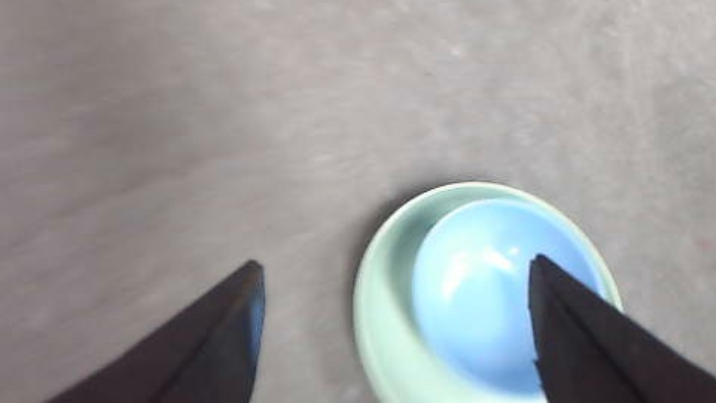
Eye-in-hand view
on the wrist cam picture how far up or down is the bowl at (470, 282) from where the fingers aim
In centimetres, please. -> down by 23.0 cm
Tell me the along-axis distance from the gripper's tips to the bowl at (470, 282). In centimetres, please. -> 33.5 cm
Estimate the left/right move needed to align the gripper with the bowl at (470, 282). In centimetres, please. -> right by 5.2 cm
